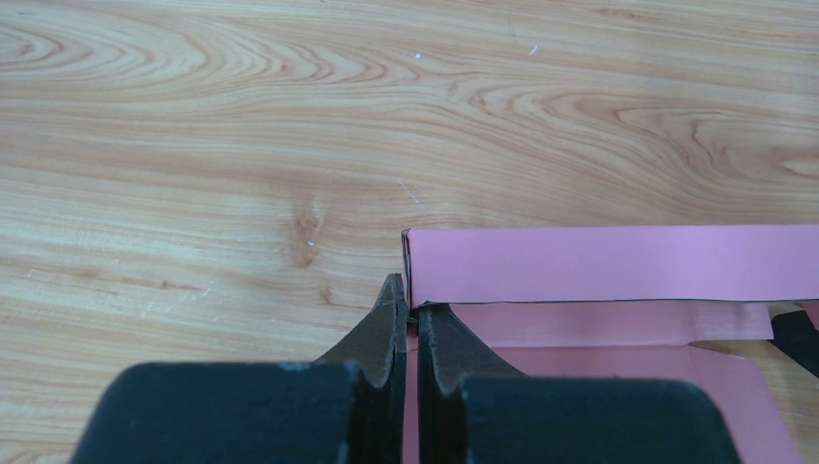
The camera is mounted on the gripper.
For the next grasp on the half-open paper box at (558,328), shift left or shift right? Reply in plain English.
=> The half-open paper box at (558,328)? right.
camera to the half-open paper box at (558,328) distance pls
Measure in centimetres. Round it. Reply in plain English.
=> Close to 18 centimetres.
